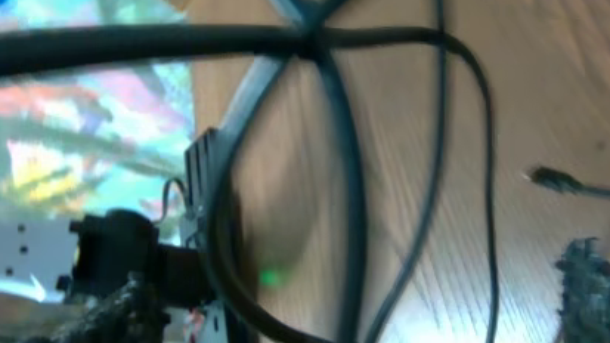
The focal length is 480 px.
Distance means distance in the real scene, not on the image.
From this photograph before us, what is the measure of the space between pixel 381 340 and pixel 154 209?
43.53 inches

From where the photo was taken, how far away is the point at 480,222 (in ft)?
1.127

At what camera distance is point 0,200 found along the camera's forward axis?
4.041 feet

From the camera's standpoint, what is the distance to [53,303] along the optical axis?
41.2cm

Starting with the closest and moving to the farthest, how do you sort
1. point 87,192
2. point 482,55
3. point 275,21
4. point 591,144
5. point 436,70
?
1. point 591,144
2. point 482,55
3. point 436,70
4. point 275,21
5. point 87,192

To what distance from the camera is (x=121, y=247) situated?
44.4cm

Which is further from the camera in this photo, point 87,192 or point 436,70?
point 87,192

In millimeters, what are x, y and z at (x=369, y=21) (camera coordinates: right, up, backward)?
(69, 158, -493)

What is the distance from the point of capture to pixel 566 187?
0.304 metres

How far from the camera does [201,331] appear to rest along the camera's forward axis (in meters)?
0.501

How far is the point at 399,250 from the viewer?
0.389 m

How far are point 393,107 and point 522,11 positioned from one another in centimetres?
13.6

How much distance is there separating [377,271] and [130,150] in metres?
0.931

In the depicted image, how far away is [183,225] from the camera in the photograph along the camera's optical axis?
57.7 cm

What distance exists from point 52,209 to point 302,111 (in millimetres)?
1008

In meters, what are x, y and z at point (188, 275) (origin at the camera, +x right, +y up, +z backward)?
(-0.114, -0.102, -0.495)

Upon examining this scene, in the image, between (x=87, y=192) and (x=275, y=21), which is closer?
(x=275, y=21)

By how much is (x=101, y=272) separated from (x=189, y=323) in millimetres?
119

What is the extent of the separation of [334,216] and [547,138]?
0.204m

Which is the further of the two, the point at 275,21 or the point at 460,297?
the point at 275,21

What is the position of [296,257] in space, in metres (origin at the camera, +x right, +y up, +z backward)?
(-0.007, -0.084, -0.477)

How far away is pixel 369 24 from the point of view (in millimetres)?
492

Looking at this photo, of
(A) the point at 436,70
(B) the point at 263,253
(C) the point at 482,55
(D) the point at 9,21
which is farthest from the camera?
(D) the point at 9,21
